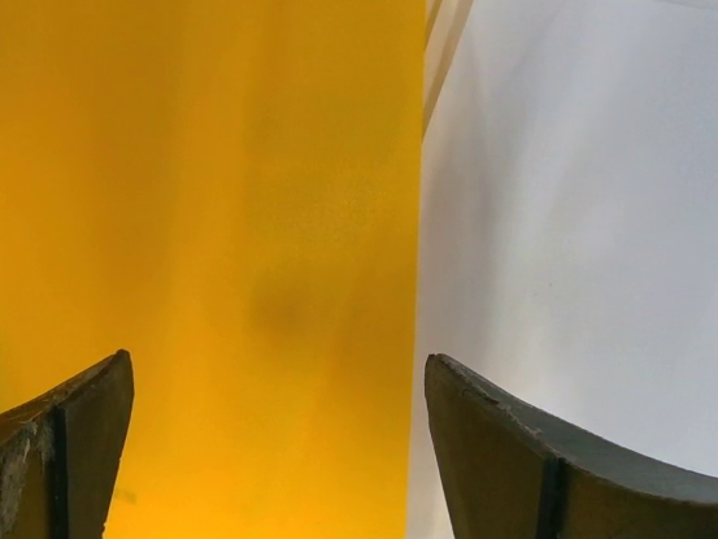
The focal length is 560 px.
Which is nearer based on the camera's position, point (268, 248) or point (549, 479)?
point (549, 479)

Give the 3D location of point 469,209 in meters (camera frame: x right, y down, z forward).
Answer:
(0.035, -0.019, 0.191)

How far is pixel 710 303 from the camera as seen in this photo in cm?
18.5

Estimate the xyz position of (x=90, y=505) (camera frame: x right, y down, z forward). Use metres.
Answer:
(-0.055, 0.049, 0.108)

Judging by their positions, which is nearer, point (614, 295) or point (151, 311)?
point (614, 295)

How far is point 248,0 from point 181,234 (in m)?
0.09

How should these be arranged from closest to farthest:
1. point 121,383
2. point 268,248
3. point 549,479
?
point 549,479 → point 121,383 → point 268,248

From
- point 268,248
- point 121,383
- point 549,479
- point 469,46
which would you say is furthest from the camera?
point 268,248

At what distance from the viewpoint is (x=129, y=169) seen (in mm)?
207

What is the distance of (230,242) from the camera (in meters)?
0.20

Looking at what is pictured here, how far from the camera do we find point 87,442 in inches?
4.20

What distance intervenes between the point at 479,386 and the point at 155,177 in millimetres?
145

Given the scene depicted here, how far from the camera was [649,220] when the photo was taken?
0.18 m

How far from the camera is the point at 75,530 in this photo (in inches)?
3.96

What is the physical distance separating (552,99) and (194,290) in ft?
0.46

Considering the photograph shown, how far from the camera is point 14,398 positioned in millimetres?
237

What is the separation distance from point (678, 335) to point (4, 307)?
0.26 m

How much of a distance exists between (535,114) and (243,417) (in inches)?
5.92

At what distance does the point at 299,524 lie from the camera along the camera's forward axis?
223 mm

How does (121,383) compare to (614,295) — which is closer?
(121,383)

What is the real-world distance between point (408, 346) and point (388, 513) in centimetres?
6.8

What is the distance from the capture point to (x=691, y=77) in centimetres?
17.4

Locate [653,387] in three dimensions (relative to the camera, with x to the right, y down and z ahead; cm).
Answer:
(9.5, 3.9, 19.2)
